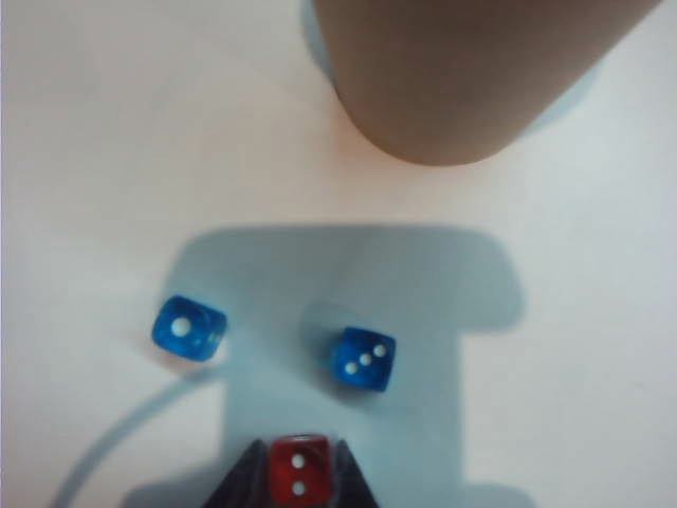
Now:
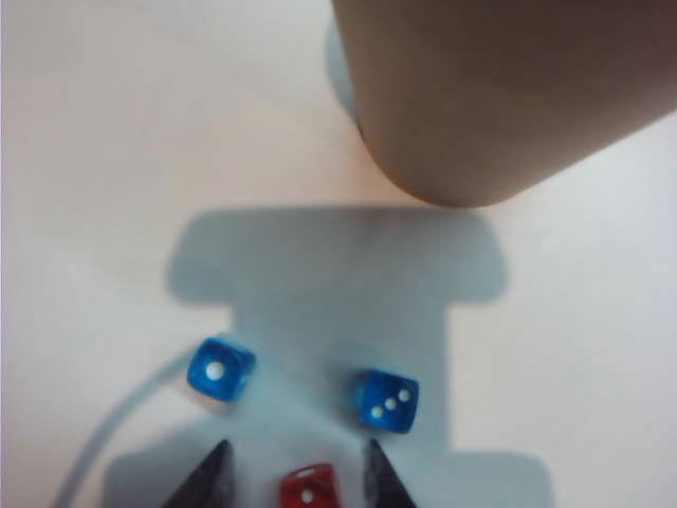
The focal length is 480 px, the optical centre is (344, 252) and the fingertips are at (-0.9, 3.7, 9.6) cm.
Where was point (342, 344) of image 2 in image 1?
[316, 305]
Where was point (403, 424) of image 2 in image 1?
[379, 383]
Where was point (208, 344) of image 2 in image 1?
[175, 300]
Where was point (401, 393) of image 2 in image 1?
[376, 348]
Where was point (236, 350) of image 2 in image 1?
[205, 309]
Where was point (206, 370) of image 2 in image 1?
[172, 327]
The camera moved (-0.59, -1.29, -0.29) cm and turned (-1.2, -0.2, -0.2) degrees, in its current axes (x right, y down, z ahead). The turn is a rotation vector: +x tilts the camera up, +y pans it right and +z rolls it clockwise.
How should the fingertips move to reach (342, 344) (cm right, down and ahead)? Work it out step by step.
Match in image 1: (316, 305)
Lens distortion: small
Without the rotation = (316, 305) rotated by (1.2, 0.2, 0.2) degrees = (318, 295)
Parallax in y = 295 - 344 = -49 px
Pixels from centre = 295 - 252 = 43 px
Depth = (focal length * move down - pixels from centre * move ahead) / parallax = (480 * (-1.29) - 43 * (-0.29)) / (-49) = (-619.2 - (-12.47)) / (-49) = -606.73 / (-49) = 12.4 cm
Right of the camera = (x - centre x) * depth / focal length = (342 - 344) * 12.4 / 480 = -0.1 cm
Down from the camera = (y - centre y) * depth / focal length = (344 - 252) * 12.4 / 480 = 2.4 cm
Offset = (right, down, depth) - fingertips = (-0.1, 2.4, 12.4) - (-0.9, 3.7, 9.6) = (0.8, -1.3, 2.8) cm
Is that point where the fingertips would close? no
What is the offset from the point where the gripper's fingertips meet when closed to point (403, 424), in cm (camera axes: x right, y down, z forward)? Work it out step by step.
Match in image 1: (379, 383)
Lens distortion: small
Without the rotation = (379, 383) rotated by (1.2, 0.2, 0.2) degrees = (380, 372)
Parallax in y = 372 - 424 = -52 px
Pixels from centre = 372 - 252 = 120 px
Depth = (focal length * move down - pixels from centre * move ahead) / parallax = (480 * (-1.29) - 120 * (-0.29)) / (-52) = (-619.2 - (-34.8)) / (-52) = -584.4 / (-52) = 11.2 cm
Right of the camera = (x - centre x) * depth / focal length = (403 - 344) * 11.2 / 480 = 1.4 cm
Down from the camera = (y - centre y) * depth / focal length = (424 - 252) * 11.2 / 480 = 4.0 cm
Offset = (right, down, depth) - fingertips = (1.4, 4.0, 11.2) - (-0.9, 3.7, 9.6) = (2.3, 0.3, 1.6) cm
Is that point where the fingertips would close? maybe
